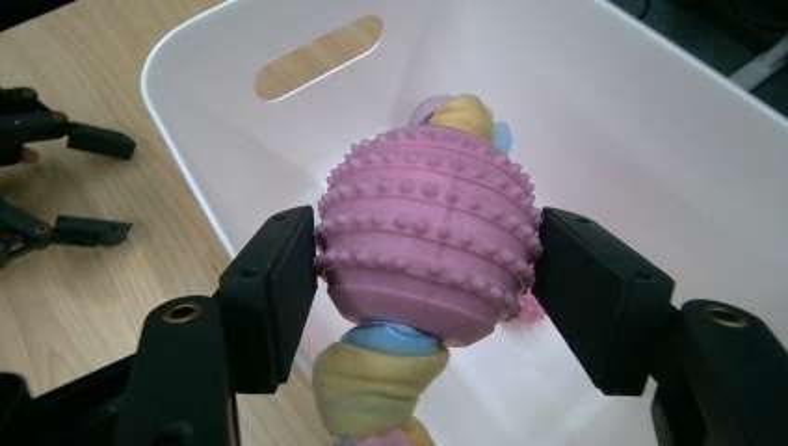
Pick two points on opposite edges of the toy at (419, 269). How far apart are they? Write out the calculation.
True span ≈ 4.3 cm
Edges: (316, 269), (532, 269)
Span in the image = 532 - 316 = 216 px
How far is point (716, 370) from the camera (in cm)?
5.3
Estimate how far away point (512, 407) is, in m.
0.233
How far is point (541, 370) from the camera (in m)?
0.242
